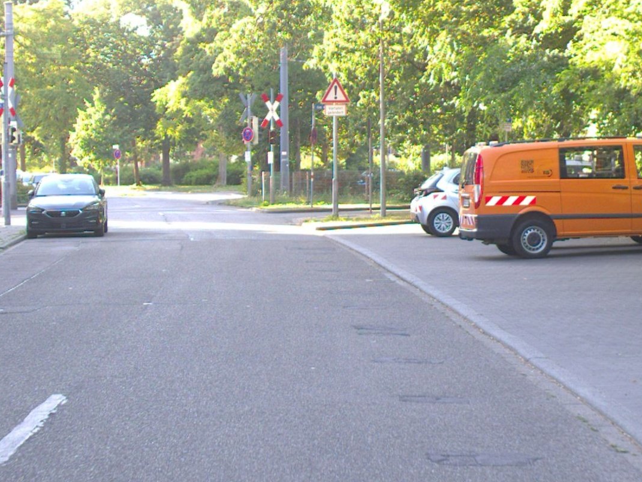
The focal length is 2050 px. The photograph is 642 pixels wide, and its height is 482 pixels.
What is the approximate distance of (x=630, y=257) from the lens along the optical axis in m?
32.0

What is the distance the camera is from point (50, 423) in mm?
12388

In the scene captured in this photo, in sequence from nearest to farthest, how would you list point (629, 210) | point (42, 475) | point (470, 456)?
1. point (42, 475)
2. point (470, 456)
3. point (629, 210)

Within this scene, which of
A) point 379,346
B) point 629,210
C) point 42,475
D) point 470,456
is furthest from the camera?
point 629,210

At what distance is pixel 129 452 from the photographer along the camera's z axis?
11.1 m

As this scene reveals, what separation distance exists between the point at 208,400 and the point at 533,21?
106 ft

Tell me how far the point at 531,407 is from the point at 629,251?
68.5 feet

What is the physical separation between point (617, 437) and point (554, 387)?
273 cm

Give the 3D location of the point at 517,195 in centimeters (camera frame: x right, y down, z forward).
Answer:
(325, -74, 3397)

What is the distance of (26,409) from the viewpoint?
43.0ft

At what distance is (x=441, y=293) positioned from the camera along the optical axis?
26.2 meters

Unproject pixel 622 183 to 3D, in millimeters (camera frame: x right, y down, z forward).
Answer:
(5006, -951, 34132)

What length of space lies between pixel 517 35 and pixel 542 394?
30.8 meters

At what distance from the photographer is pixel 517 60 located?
138 feet

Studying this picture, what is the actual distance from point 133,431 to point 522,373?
14.9 ft

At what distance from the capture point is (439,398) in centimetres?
1389

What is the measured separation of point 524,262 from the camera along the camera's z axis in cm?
3170

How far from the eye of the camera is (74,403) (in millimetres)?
13424

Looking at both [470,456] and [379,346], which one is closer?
[470,456]

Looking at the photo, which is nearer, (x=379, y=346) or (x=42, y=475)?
(x=42, y=475)

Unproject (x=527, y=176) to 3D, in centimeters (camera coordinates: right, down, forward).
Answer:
(342, -107, 3403)

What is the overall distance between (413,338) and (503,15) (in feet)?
91.5
